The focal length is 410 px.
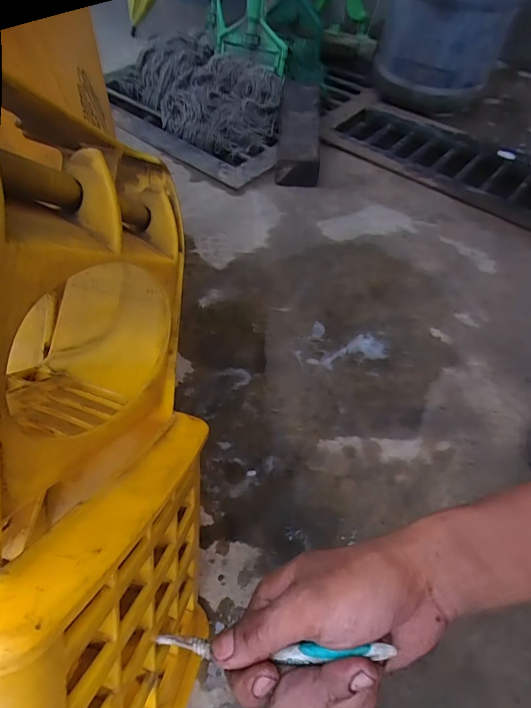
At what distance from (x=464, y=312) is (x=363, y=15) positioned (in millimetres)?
911

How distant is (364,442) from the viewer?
0.476m

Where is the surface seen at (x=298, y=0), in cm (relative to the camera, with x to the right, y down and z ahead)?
(8.1, -86.8, 100.4)

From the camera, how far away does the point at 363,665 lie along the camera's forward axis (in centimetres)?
21.5

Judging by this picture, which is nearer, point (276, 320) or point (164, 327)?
point (164, 327)

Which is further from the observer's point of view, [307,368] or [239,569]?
[307,368]

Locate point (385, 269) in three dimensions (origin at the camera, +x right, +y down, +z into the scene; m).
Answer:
(0.189, -0.132, 0.642)

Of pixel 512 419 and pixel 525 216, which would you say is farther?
pixel 525 216

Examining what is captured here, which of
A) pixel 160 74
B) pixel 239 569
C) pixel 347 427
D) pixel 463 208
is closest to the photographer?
pixel 239 569

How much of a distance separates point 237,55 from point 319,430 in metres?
0.893

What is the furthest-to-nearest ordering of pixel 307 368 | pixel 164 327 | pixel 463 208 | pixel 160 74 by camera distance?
pixel 160 74 > pixel 463 208 > pixel 307 368 > pixel 164 327

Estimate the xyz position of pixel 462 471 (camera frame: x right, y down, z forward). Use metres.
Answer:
(0.219, 0.130, 0.454)

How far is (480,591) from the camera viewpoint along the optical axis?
0.244 metres

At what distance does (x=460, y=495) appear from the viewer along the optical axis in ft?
1.439

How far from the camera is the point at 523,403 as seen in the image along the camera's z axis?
19.92 inches

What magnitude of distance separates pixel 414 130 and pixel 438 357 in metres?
0.631

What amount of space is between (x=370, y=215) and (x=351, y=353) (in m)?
0.314

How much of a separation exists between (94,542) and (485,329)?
1.825ft

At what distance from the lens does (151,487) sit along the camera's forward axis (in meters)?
0.239

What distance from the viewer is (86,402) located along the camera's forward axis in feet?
0.967

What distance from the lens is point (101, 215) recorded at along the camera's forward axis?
0.682ft

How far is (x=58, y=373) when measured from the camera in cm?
32.0

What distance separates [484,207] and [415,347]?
365 millimetres
